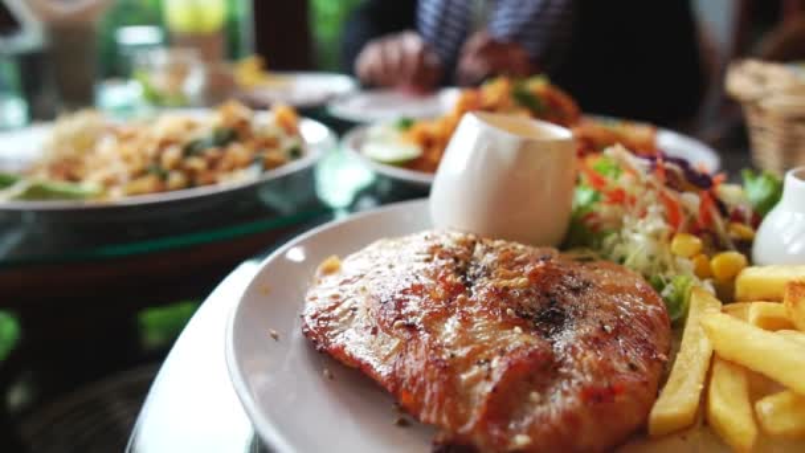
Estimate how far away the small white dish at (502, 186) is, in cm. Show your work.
Edge pixels: (437, 167), (574, 193)
True size ≈ 5.5 cm
Apparent size = sqrt((574 - 437)^2 + (193 - 167)^2) = 139 px
Focal length ≈ 770 px
Distance from the camera = focal length * true size / apparent size = 770 * 5.5 / 139 = 30.5 cm
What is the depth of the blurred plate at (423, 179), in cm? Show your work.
Edge pixels: (350, 153), (721, 158)
True size ≈ 23.1 cm
Apparent size = sqrt((721 - 350)^2 + (158 - 153)^2) = 371 px
Distance from the camera = focal length * true size / apparent size = 770 * 23.1 / 371 = 47.9 cm
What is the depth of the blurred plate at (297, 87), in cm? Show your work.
Edge pixels: (238, 89), (356, 89)
True size ≈ 9.9 cm
Apparent size = 356 - 238 = 118 px
Distance from the camera = focal length * true size / apparent size = 770 * 9.9 / 118 = 64.6 cm
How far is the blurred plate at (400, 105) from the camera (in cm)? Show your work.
Edge pixels: (326, 108), (455, 101)
True size ≈ 10.5 cm
Apparent size = sqrt((455 - 326)^2 + (108 - 101)^2) = 129 px
Distance from the camera = focal length * true size / apparent size = 770 * 10.5 / 129 = 62.7 cm
